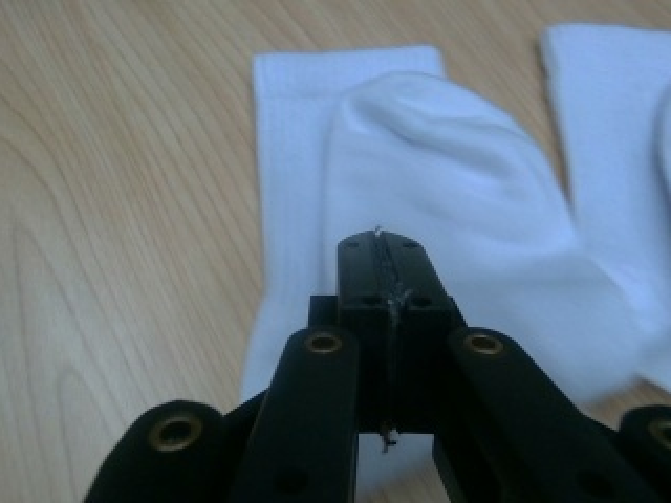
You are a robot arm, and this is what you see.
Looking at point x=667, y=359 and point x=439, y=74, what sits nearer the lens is point x=667, y=359.
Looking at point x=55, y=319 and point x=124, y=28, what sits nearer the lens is point x=55, y=319.
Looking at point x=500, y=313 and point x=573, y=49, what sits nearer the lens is point x=500, y=313.
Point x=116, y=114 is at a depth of 0.160 metres.
